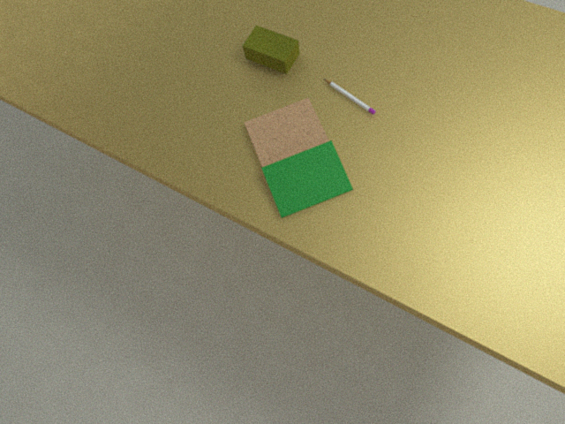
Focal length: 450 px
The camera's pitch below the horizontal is 68°.
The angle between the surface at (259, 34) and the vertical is 90°.
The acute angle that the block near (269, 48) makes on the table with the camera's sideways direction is 29°.
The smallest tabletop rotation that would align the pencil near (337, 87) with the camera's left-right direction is 43°.
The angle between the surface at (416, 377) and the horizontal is 0°.
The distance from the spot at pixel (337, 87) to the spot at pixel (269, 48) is 13.0 cm.
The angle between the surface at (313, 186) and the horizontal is 9°.
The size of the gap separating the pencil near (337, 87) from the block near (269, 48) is 6.1 cm.
